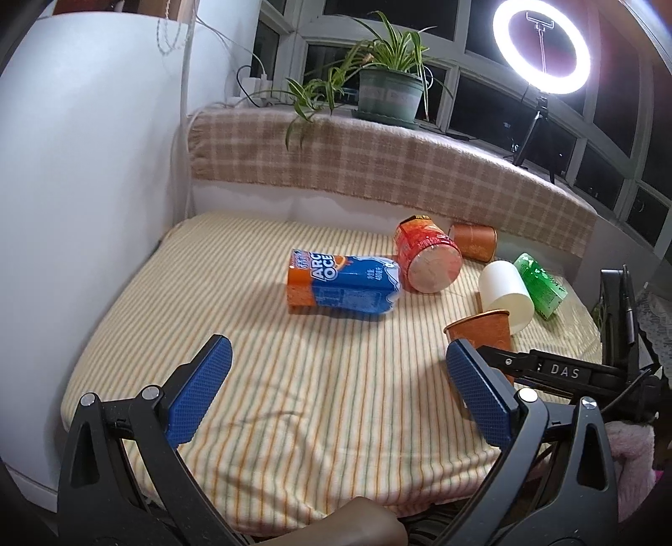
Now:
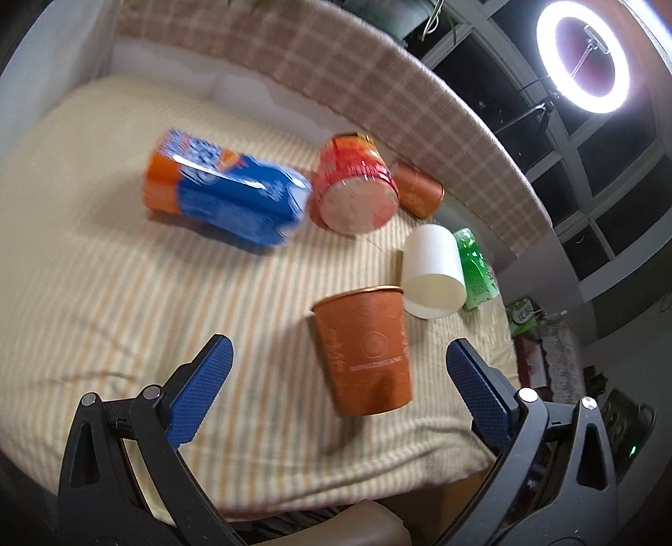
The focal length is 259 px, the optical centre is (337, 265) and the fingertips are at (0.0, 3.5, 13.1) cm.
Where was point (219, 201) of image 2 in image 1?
[343, 289]
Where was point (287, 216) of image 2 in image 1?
[390, 288]
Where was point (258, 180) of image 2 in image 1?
[363, 270]
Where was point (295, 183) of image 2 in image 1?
[387, 265]
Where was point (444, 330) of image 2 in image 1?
[530, 341]
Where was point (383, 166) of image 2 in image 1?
[442, 234]
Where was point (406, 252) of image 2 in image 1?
[481, 291]
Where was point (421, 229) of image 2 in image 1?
[486, 269]
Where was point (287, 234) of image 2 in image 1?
[393, 301]
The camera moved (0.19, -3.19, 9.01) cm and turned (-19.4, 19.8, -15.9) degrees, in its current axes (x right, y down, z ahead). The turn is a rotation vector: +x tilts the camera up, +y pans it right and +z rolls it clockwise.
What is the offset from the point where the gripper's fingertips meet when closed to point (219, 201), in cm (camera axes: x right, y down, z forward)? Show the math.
In image 1: (343, 289)
Lens distortion: too large to triangulate
Depth by eye ≈ 16.2 cm
Right of the camera ≈ -8.1 cm
Down from the camera ≈ -4.4 cm
From the fingertips = (right, down, depth) − fingertips = (-8.1, -4.4, 16.2) − (0.0, 3.5, 13.1) = (-8.1, -7.9, 3.1) cm
Between the fingers? no
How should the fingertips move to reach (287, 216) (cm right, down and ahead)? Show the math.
In image 1: (390, 288)
Lens distortion: too large to triangulate
Depth by eye ≈ 18.2 cm
Right of the camera ≈ -3.6 cm
Down from the camera ≈ -3.6 cm
From the fingertips = (right, down, depth) − fingertips = (-3.6, -3.6, 18.2) − (0.0, 3.5, 13.1) = (-3.6, -7.1, 5.1) cm
Between the fingers? no
